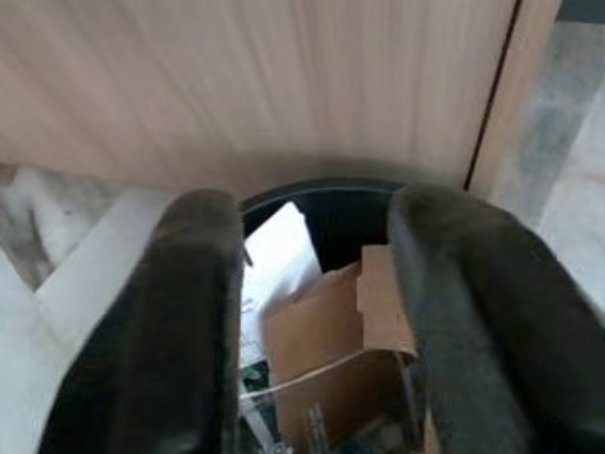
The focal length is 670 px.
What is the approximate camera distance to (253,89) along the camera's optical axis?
1.383 ft

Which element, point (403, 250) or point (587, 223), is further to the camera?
point (587, 223)

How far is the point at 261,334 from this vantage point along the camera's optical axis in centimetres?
51.1

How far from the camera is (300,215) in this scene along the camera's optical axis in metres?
0.480

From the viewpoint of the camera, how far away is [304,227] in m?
0.486

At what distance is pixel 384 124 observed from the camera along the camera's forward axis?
17.09 inches

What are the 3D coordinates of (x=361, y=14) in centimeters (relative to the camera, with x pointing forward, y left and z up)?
(31.6, -2.8, 10.3)

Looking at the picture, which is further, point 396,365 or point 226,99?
point 396,365

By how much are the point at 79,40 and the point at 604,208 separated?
0.568 m

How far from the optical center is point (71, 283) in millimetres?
761

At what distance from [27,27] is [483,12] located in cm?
26.9

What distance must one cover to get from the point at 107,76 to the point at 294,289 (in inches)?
8.03

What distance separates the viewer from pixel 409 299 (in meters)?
0.095

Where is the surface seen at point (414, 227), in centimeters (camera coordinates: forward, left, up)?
(9.2, -1.5, 0.0)

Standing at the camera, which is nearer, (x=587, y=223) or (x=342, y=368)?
(x=342, y=368)

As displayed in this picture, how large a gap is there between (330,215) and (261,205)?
0.055m

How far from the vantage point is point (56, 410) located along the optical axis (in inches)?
2.67

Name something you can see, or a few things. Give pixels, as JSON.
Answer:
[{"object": "clear plastic box", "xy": [332, 421]}]
